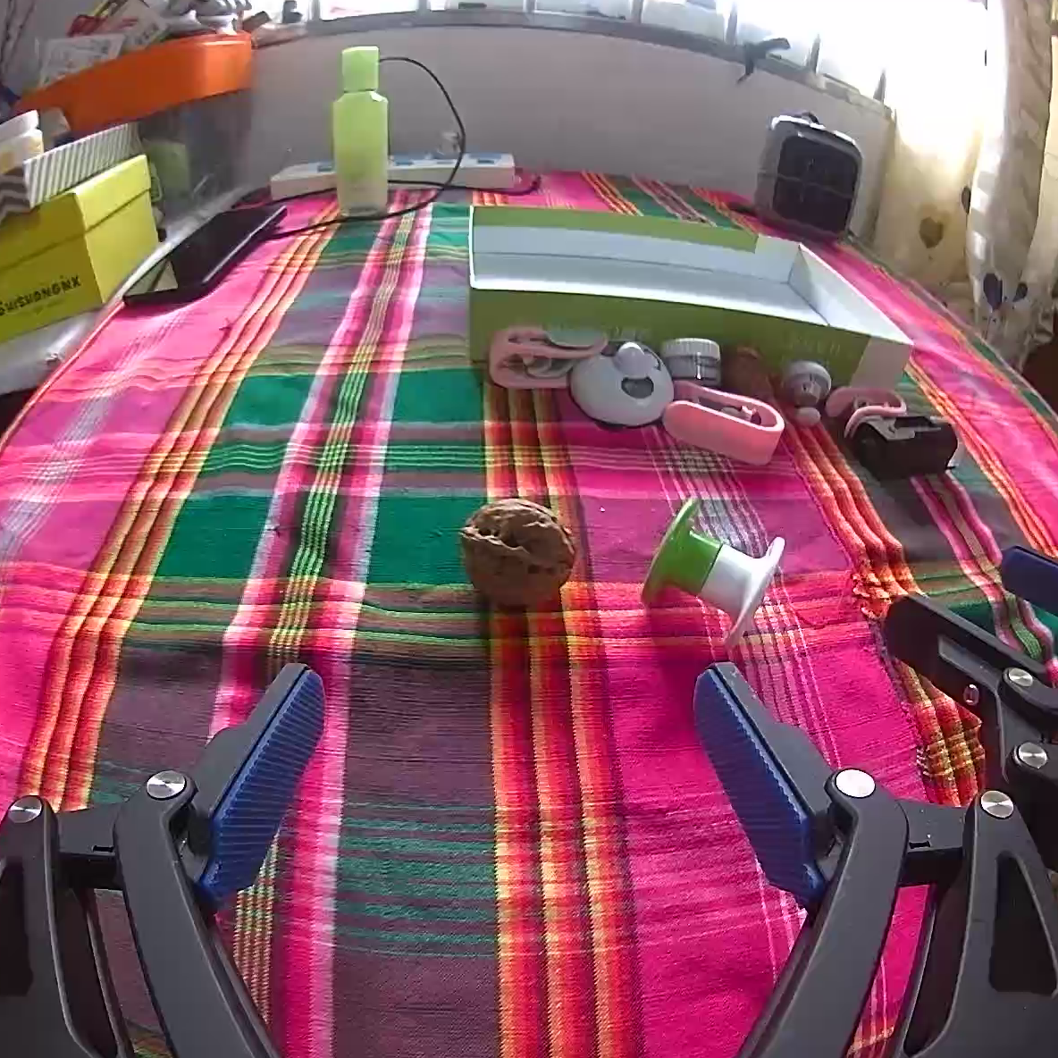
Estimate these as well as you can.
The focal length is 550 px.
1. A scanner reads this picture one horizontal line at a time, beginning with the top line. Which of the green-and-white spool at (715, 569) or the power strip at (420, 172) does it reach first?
the power strip
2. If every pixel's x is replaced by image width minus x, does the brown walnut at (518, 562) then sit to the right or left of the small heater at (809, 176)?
right
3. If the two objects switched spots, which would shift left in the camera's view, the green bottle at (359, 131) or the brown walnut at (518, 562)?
the brown walnut
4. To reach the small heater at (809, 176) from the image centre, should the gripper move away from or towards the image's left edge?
away from
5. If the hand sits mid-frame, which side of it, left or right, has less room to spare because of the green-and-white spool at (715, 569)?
right
